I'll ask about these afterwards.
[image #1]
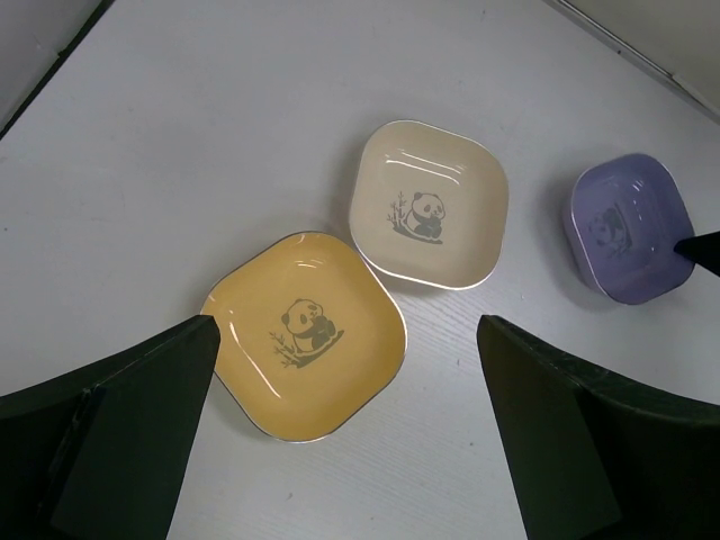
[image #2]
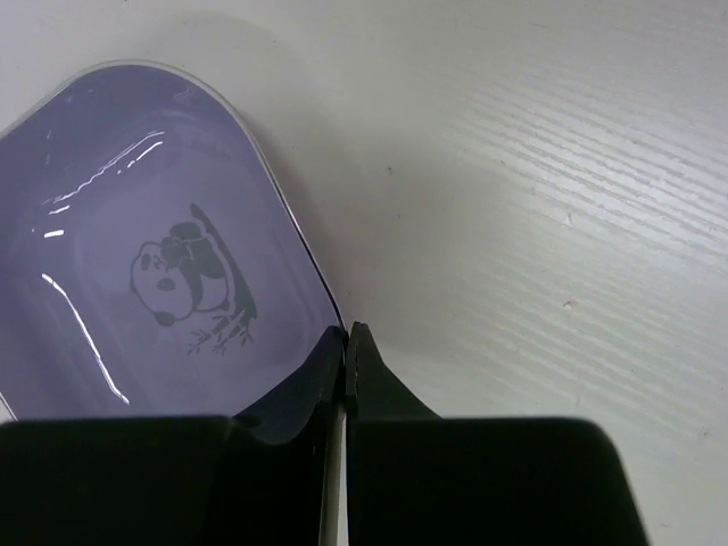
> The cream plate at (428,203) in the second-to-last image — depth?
41.2 cm
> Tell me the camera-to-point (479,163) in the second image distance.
15.0 cm
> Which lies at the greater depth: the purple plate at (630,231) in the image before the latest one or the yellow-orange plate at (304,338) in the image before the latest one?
the purple plate
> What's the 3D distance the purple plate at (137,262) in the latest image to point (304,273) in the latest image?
7.1 cm
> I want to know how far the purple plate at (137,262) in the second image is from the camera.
18.2 cm
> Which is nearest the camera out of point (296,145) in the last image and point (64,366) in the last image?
point (296,145) in the last image
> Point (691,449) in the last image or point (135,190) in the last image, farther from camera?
point (135,190) in the last image
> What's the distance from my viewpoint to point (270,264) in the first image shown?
34.7 cm
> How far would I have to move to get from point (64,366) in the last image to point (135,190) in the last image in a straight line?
8.7 cm
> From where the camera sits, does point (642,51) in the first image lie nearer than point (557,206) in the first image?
no
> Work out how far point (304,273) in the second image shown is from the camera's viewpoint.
17.0 cm
